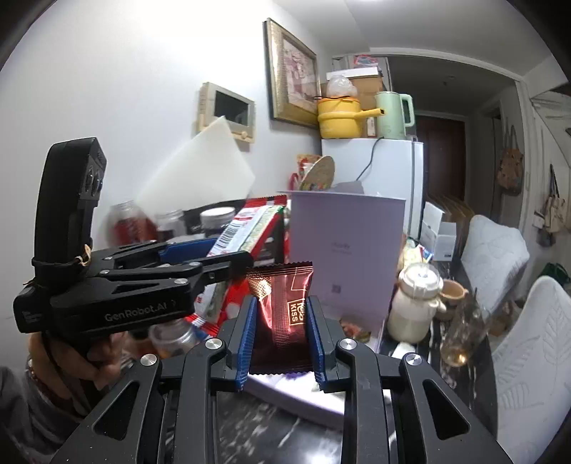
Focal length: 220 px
From the cream ceramic teapot @ (414, 304) to the upright lavender box @ (348, 247) it is 16.4 cm.
Between the upright lavender box @ (348, 247) and the counter @ (272, 425), the greater distance from the camera belongs to the upright lavender box.
The cream ceramic teapot @ (414, 304) appears at a camera distance of 32.9 cm.
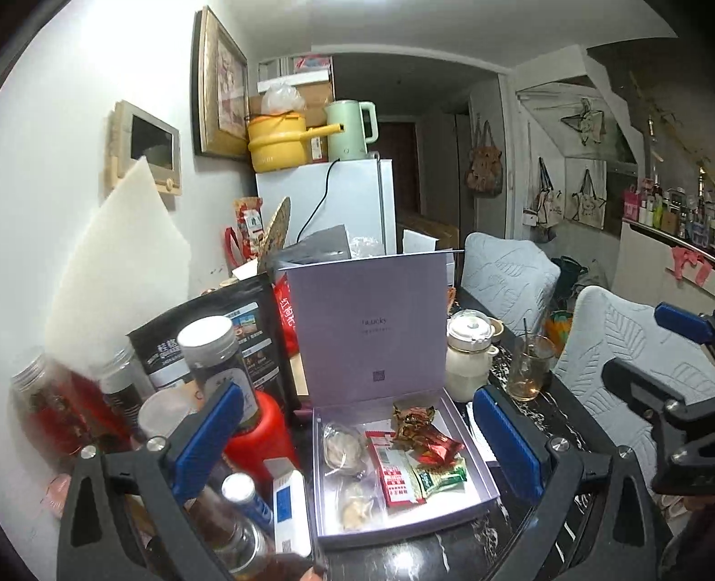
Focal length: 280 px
From the point at (414, 401) to the lavender box @ (474, 489) it is 18.1 cm.
Between the point at (307, 250) and the snack packets @ (416, 455), the greater distance from the camera belongs to the point at (307, 250).
The lavender box @ (474, 489) appears at a camera distance of 28.6 cm.
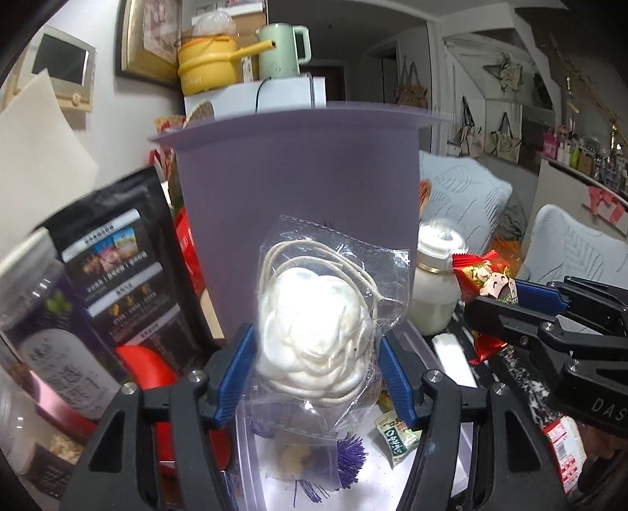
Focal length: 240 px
From the point at (333, 206) to the point at (431, 170) it is 61.9 cm.
Between the point at (230, 379) and the point at (357, 165), the greater distance from the camera belongs to the point at (357, 165).
The point at (190, 138) appears at a camera distance of 13.6 cm.
